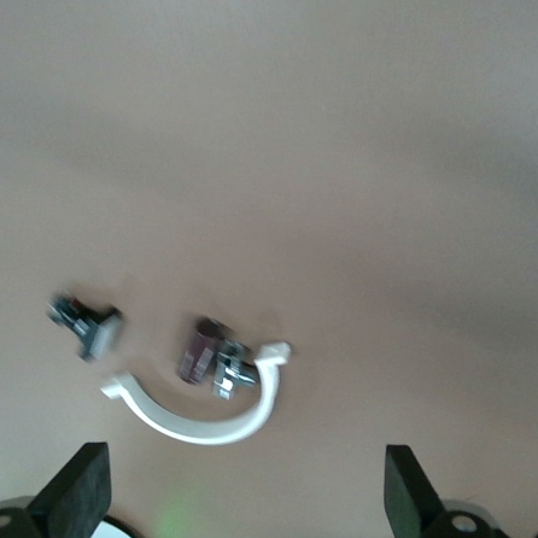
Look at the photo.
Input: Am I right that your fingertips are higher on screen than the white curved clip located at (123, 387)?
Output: No.
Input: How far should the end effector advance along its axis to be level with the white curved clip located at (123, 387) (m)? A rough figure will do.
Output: I'd say 0.31 metres.
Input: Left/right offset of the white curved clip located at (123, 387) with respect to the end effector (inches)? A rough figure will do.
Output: About 6 inches left, I think.
